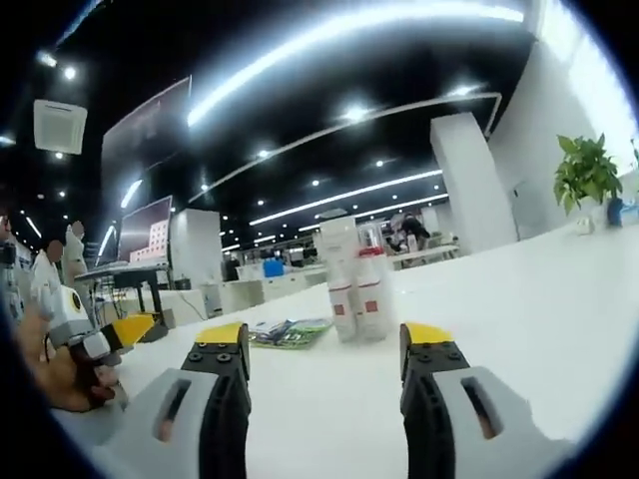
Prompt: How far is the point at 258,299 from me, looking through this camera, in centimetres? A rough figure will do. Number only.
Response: 316

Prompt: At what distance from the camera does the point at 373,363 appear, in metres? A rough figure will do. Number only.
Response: 0.21

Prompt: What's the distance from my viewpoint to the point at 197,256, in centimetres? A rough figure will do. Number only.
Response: 412

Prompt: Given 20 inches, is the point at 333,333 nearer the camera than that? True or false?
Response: true

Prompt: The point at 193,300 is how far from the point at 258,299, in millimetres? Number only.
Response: 1469

